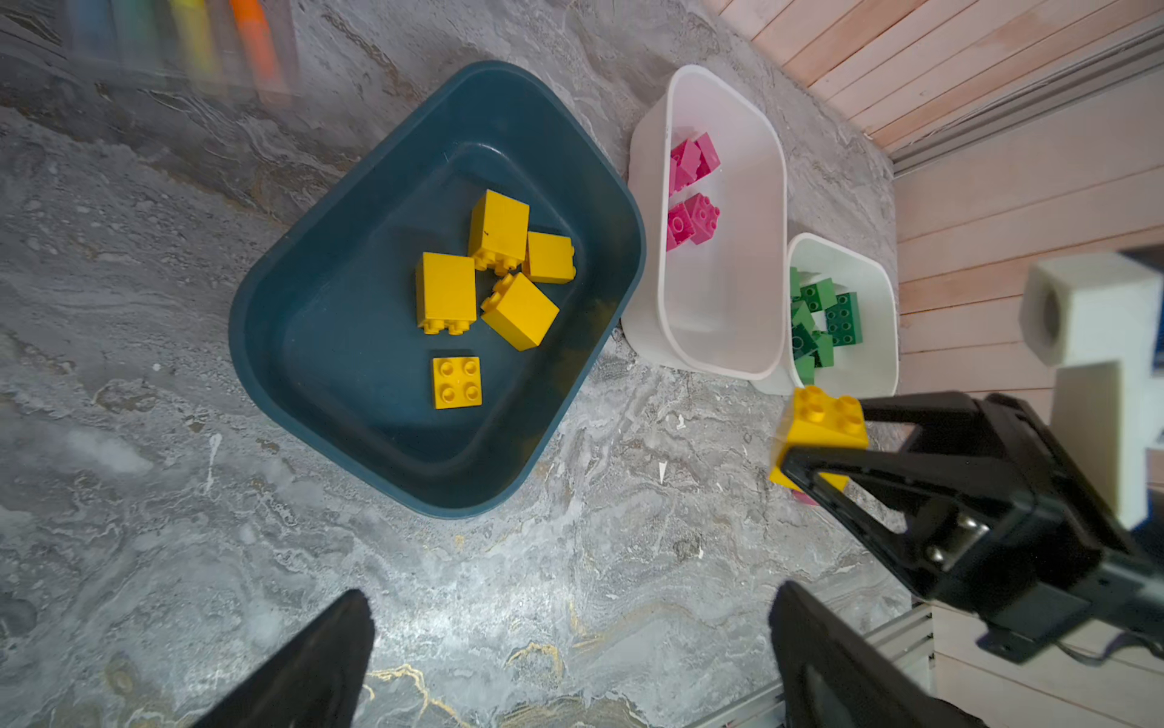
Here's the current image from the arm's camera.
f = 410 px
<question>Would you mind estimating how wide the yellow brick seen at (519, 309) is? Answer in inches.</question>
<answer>That'd be about 1.8 in.</answer>
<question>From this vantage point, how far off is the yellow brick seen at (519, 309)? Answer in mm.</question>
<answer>It's roughly 280 mm from the lens.</answer>
